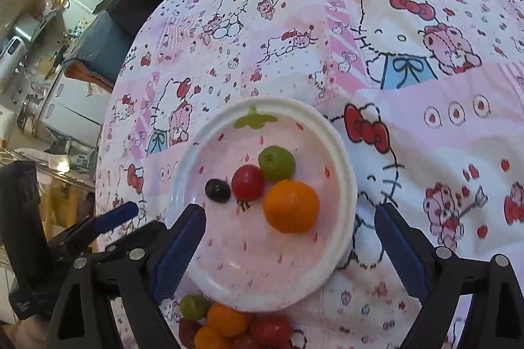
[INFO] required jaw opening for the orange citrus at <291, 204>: 1.7 inches
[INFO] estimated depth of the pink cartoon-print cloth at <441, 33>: 6.4 inches
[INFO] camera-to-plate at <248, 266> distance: 7.5 inches
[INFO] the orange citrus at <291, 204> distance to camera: 6.3 inches
